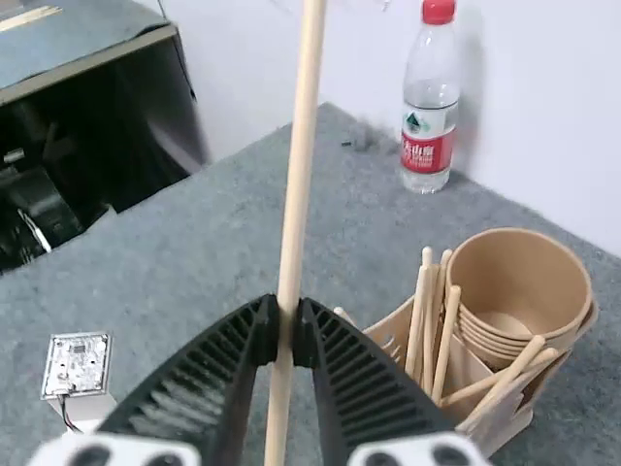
measured depth of the wooden chopstick seen at 301,165 (m) ... 0.128
distance camera to the spot at pixel 562,429 (m) ... 0.344
camera-to-bottle seen at 427,97 distance (m) ... 0.471
further back: the spot at pixel 268,170 or the spot at pixel 216,248 ... spot at pixel 268,170
farther one between the spot at pixel 544,185 and the spot at pixel 165,416 ... spot at pixel 544,185
Euclidean distance the spot at pixel 173,97 to the wooden chopstick seen at 301,165 (m) ... 1.318
the spot at pixel 173,97 depth (m) ... 1.327
